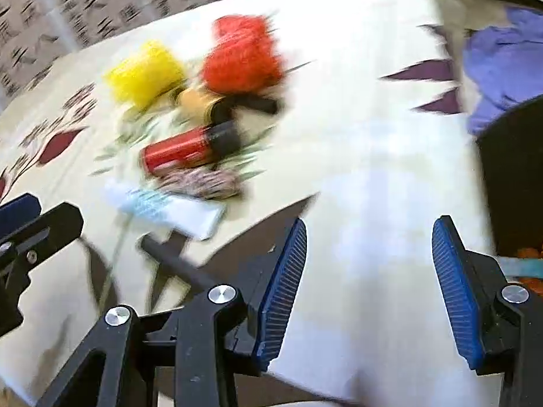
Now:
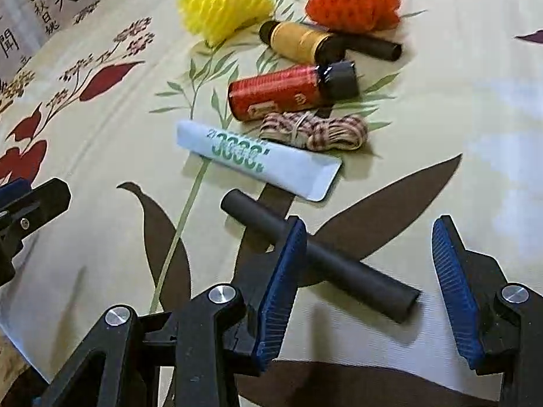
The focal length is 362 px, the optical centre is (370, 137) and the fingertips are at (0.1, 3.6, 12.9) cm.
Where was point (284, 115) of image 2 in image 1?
[184, 171]
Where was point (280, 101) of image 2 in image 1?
[181, 159]
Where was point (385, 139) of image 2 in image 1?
[258, 184]
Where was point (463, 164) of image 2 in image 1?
[317, 200]
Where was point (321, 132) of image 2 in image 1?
[204, 185]
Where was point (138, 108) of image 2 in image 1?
[83, 170]
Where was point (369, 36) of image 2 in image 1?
[255, 94]
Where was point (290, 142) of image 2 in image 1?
[187, 193]
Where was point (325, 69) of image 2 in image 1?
[213, 130]
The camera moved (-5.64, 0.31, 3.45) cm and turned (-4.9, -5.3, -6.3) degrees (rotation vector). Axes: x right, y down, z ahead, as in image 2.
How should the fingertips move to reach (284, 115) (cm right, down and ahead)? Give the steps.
Match in image 1: (184, 171)
Lens distortion: too large to triangulate
Depth ≈ 18.0 cm
Right of the camera = (x - centre x) × depth / focal length = (284 - 370) × 18.0 / 362 = -4.3 cm
Down from the camera = (y - centre y) × depth / focal length = (115 - 137) × 18.0 / 362 = -1.1 cm
From the fingertips = (right, down, depth) - fingertips = (-4.3, -1.1, 18.0) - (0.1, 3.6, 12.9) = (-4.4, -4.7, 5.1) cm
Between the fingers? no
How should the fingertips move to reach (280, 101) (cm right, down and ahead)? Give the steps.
Match in image 1: (181, 159)
Lens distortion: too large to triangulate
Depth ≈ 18.9 cm
Right of the camera = (x - centre x) × depth / focal length = (280 - 370) × 18.9 / 362 = -4.7 cm
Down from the camera = (y - centre y) × depth / focal length = (101 - 137) × 18.9 / 362 = -1.9 cm
From the fingertips = (right, down, depth) - fingertips = (-4.7, -1.9, 18.9) - (0.1, 3.6, 12.9) = (-4.8, -5.5, 6.0) cm
Between the fingers? no
